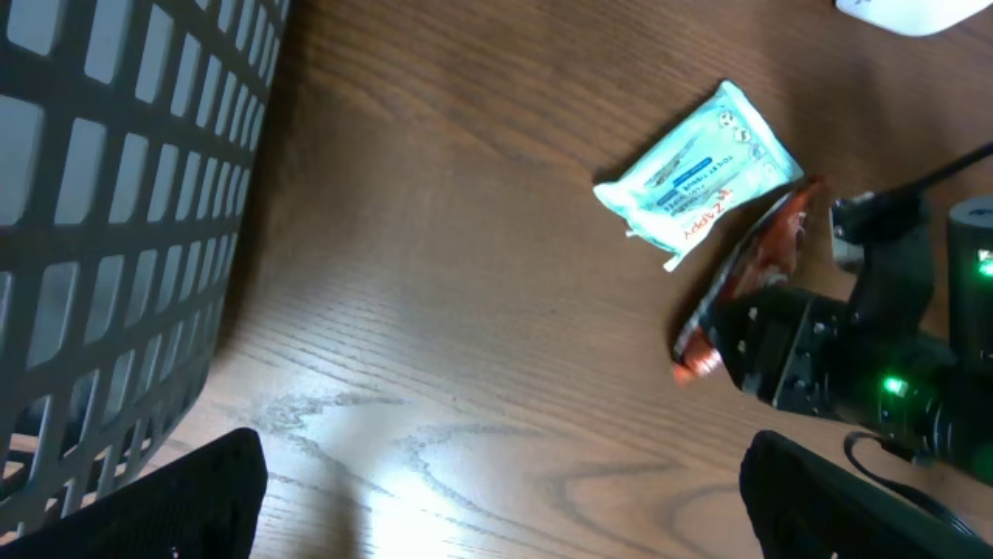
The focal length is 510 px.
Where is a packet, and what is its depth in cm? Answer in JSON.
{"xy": [719, 162], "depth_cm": 33.8}
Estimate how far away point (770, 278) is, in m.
0.358
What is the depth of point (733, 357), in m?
0.309
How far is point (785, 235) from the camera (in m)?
0.358
